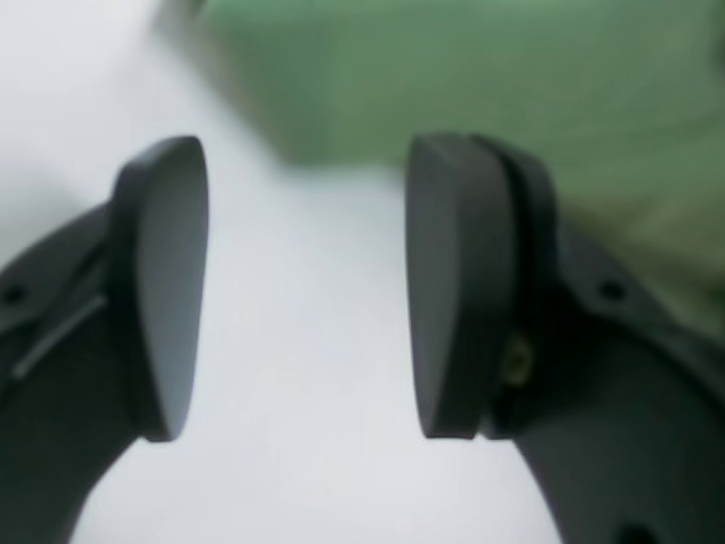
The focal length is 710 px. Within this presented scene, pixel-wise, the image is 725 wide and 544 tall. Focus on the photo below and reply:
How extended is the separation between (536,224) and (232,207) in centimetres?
11.7

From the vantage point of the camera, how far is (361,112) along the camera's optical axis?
0.651ft

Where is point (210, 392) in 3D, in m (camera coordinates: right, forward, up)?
(-0.038, 0.179, -0.030)

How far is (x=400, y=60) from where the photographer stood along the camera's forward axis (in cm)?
20.1

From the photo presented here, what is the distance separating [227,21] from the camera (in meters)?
0.193

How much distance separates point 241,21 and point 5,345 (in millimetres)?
145

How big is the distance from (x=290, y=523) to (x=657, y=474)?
0.410 ft

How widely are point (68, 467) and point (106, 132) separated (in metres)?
0.119

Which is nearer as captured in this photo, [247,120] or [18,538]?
[18,538]

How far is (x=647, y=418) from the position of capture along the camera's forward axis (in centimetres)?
7.3

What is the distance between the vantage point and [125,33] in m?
0.188

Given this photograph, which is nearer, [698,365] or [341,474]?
[698,365]

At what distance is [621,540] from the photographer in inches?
3.05

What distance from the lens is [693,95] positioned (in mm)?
214

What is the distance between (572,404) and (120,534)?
0.124m

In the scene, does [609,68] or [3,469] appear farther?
[609,68]

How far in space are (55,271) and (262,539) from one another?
0.373 ft

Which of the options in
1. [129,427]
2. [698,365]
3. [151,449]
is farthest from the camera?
[151,449]

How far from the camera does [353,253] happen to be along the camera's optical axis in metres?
0.197

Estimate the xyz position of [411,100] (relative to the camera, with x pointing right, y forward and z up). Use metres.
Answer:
(0.014, 0.201, 0.049)

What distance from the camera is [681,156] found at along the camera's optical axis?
208 mm

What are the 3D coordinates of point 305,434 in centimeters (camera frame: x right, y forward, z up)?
(-1.5, 18.4, -4.1)

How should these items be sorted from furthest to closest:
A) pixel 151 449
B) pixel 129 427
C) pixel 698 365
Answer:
pixel 151 449, pixel 129 427, pixel 698 365
